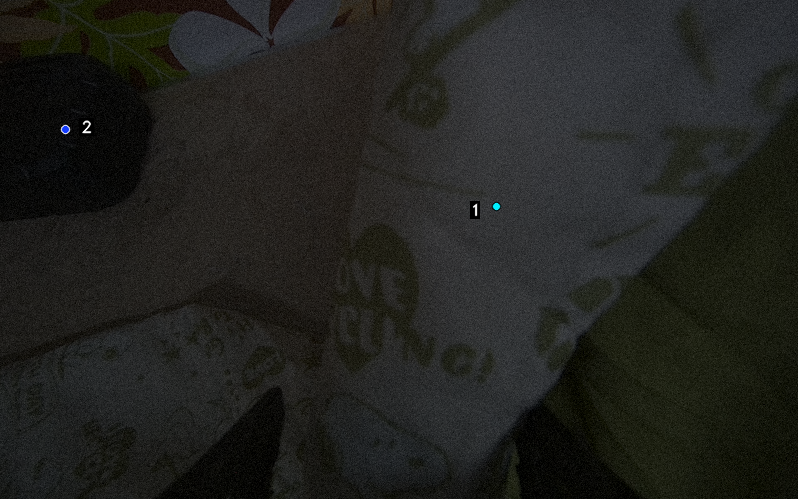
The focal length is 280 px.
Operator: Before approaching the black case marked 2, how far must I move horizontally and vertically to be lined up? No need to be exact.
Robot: 28 cm to the left; 6 cm up.
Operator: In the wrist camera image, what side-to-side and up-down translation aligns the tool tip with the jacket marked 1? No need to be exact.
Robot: 2 cm to the right; 7 cm up.
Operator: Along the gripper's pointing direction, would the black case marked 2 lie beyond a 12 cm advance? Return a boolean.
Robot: True
